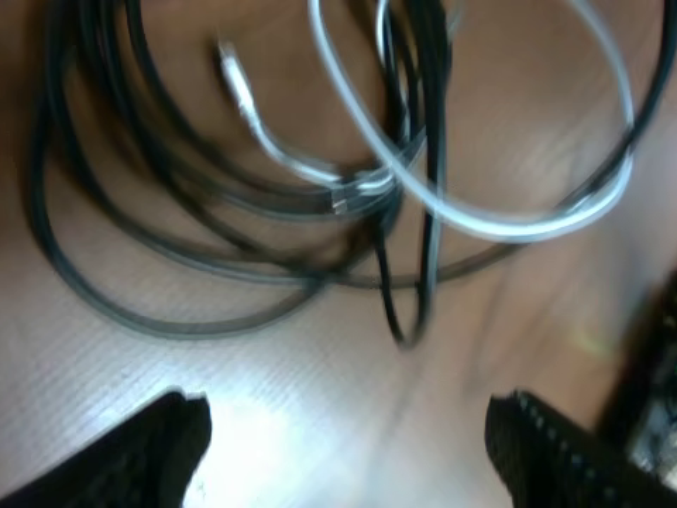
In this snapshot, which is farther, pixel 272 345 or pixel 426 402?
pixel 426 402

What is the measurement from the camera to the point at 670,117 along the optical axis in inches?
16.18

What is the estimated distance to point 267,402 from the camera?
19.5 cm

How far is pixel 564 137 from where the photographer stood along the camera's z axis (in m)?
0.31

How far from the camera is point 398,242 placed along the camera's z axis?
22.9cm

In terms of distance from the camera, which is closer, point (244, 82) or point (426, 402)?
point (244, 82)

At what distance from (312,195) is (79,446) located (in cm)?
12.6

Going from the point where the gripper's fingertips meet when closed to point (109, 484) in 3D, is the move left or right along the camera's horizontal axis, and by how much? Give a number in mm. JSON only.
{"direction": "left", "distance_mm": 32}

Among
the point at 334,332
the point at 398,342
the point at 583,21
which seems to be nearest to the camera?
the point at 334,332

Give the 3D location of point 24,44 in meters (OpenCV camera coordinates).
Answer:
(-0.095, -0.063, 0.139)

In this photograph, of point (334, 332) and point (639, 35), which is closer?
point (334, 332)

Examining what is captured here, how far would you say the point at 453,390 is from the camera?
0.26 metres

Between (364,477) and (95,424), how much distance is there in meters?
0.13

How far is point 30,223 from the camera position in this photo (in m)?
0.14

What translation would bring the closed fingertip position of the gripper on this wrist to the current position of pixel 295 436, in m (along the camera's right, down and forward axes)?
(-0.021, 0.047, 0.108)

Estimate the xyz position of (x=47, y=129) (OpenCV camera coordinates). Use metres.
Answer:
(-0.090, -0.039, 0.143)

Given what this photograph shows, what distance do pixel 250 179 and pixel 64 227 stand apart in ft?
0.22

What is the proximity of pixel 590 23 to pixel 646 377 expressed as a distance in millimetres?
291

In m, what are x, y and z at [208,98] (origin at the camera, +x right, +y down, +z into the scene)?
(-0.049, -0.058, 0.172)

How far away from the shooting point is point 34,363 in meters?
0.15

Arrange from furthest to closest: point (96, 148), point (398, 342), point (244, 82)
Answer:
point (398, 342) → point (244, 82) → point (96, 148)

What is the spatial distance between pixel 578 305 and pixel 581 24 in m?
0.20

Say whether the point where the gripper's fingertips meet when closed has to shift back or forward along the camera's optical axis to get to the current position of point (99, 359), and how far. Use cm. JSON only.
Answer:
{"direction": "forward", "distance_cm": 6.2}

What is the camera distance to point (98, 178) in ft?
0.50

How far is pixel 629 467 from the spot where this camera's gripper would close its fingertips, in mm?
51

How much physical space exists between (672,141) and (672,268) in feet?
0.40

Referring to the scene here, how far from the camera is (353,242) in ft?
0.70
